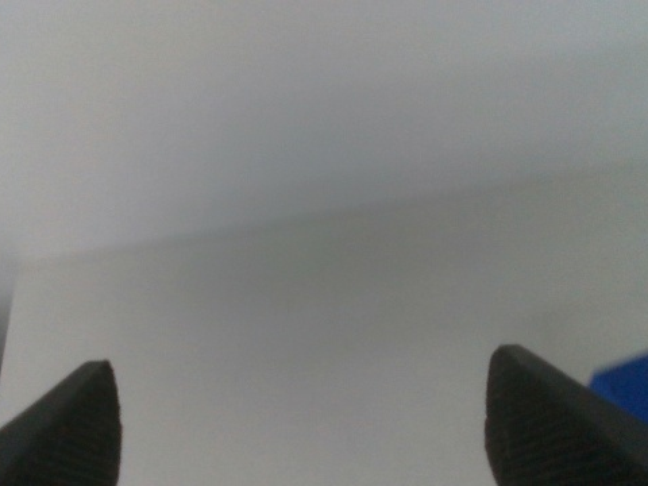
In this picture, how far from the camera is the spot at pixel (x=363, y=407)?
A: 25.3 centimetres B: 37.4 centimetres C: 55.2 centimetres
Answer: C: 55.2 centimetres
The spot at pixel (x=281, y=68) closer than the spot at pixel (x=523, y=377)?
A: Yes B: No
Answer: B: No
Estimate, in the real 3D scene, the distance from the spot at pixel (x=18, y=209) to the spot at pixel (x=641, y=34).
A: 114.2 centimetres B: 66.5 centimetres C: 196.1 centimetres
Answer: B: 66.5 centimetres
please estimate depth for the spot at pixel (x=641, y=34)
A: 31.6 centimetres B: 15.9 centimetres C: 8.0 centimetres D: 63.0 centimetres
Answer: D: 63.0 centimetres
